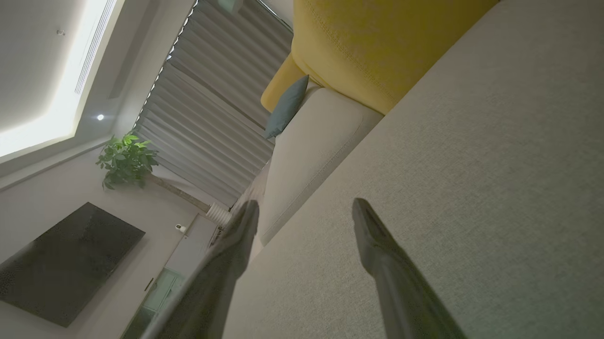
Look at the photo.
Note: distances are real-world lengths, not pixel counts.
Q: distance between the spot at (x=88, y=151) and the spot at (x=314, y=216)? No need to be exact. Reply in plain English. ~425 cm
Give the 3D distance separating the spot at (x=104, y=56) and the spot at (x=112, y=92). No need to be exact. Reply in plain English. They're about 65 cm apart.
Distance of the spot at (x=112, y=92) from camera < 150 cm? no
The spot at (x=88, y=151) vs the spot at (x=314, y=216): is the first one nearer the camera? no
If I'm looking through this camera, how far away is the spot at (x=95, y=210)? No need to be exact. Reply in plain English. Roughly 265 cm from the viewpoint.
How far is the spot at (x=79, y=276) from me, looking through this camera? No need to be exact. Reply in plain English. The spot at (x=79, y=276) sits about 210 cm away.
